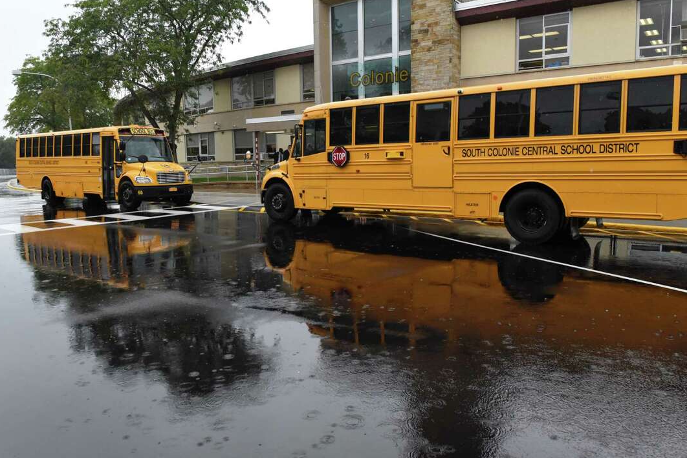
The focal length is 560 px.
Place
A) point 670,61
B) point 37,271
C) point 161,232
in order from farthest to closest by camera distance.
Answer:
point 670,61
point 161,232
point 37,271

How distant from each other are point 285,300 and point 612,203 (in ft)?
21.1

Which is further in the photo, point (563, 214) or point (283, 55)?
point (283, 55)

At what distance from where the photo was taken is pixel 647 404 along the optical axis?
12.6 ft

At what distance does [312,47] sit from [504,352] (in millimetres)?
28503

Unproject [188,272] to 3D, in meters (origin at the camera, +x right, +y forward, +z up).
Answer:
(-2.36, 8.48, -0.66)

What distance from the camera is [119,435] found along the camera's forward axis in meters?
3.47

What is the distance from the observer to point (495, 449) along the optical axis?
327 cm

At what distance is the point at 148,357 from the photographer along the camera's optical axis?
4864mm

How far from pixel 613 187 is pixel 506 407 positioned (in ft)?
24.0

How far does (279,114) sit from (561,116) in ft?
81.7

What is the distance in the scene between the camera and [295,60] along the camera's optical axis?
32.0 metres

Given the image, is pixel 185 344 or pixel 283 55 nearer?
pixel 185 344

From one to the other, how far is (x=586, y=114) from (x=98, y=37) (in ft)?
92.1

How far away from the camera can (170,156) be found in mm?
19716

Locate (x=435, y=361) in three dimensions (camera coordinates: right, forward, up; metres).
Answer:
(0.77, 4.69, -1.11)

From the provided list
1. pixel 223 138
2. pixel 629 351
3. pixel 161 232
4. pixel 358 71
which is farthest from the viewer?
pixel 223 138

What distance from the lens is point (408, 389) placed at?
4.12 metres

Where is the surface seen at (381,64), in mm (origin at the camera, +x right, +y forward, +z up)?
(1844, 26731, 7904)

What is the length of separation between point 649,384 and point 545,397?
0.86 m

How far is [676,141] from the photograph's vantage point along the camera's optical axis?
30.3 ft

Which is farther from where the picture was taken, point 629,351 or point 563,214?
point 563,214

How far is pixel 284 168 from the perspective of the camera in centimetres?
1449
